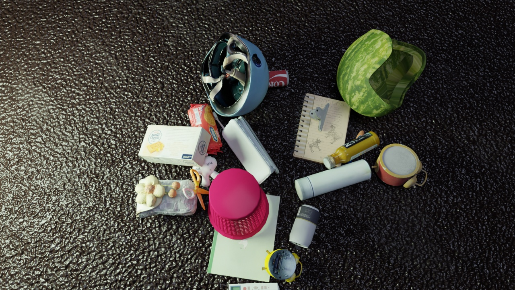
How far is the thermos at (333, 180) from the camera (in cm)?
113.0
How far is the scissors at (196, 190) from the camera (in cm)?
106.9
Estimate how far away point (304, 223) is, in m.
1.050
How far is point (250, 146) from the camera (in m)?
1.086
